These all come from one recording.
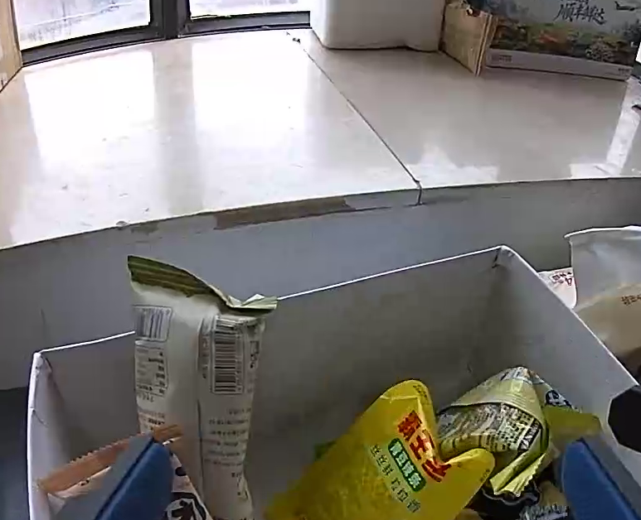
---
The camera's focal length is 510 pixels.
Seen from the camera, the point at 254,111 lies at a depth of 46 cm.
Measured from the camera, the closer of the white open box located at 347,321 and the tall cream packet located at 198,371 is the tall cream packet.
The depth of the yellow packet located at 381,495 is 24 cm.
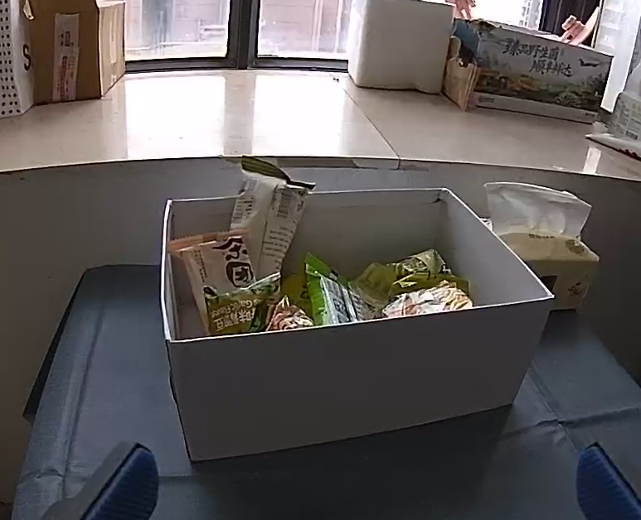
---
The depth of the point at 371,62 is 87 cm.
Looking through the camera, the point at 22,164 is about 51 cm away.
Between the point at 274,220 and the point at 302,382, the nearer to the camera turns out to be the point at 302,382.
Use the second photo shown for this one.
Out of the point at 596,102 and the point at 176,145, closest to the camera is the point at 176,145.
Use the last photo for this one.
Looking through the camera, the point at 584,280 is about 53 cm away.
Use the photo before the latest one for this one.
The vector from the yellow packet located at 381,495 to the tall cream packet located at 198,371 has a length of 12 cm.
